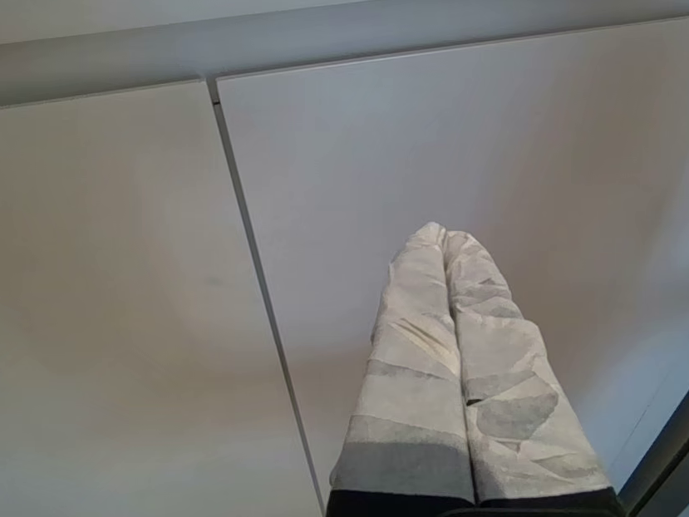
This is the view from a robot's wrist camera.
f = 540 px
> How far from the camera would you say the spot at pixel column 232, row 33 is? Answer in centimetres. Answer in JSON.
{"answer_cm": 30.0}
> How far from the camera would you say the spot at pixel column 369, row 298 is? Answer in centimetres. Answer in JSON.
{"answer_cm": 43.2}
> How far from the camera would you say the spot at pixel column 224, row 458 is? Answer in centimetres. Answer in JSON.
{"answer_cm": 56.9}
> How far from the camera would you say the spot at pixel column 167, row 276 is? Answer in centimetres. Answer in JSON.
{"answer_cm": 39.1}
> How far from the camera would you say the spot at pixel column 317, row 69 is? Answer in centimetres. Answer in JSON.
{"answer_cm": 31.1}
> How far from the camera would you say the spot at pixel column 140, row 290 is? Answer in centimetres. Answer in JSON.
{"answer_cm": 39.7}
